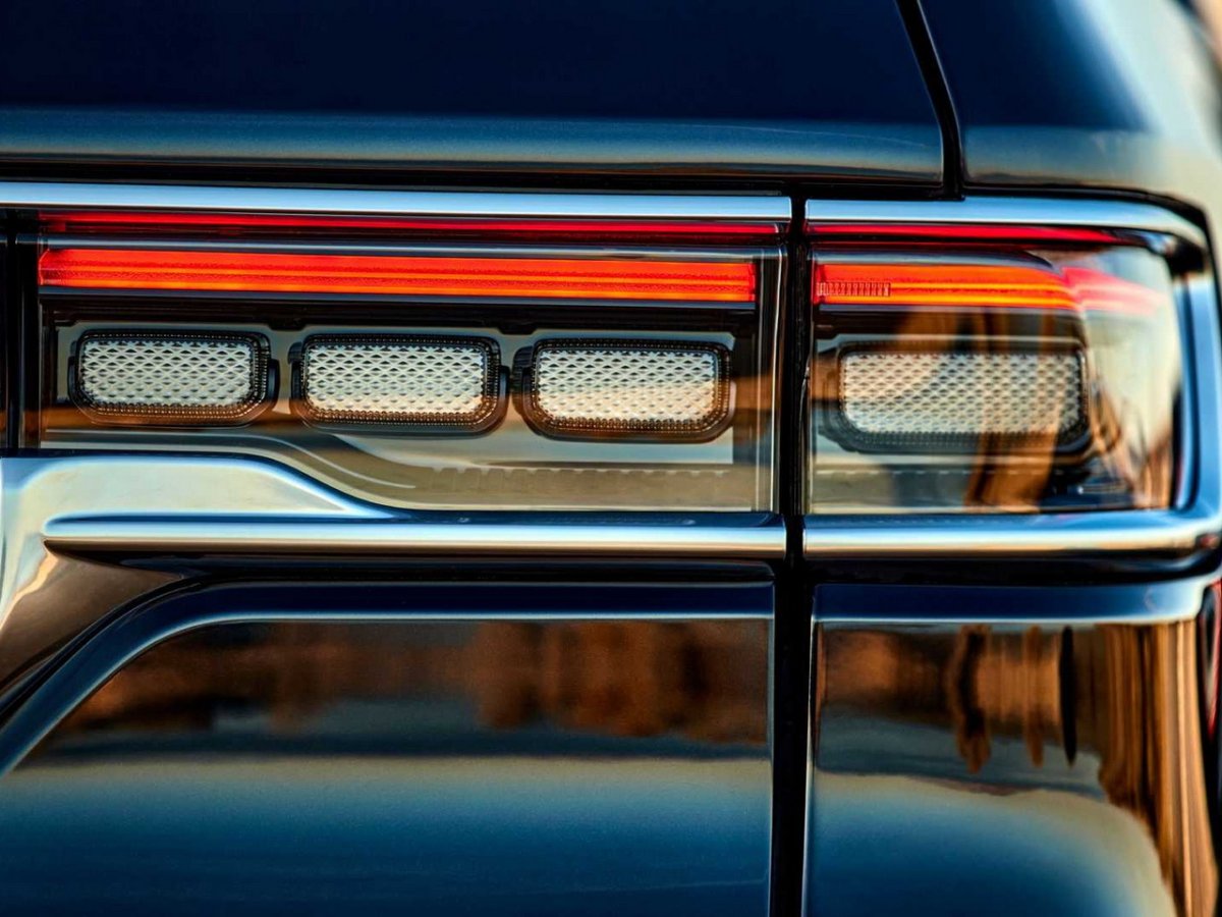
The red led light strip near x=395, y=273 vs the mesh texture insert near x=961, y=393: which is larger in real life?
the red led light strip
What depth would a depth sensor at the camera report for the red led light strip near x=395, y=273 in mm?
929 millimetres
Next: overall length of the horizontal chrome molding near x=415, y=536. Measure in mm.
361 millimetres
wondering how long the smoked lens housing near x=428, y=365 is
Measure in mm.
364 millimetres
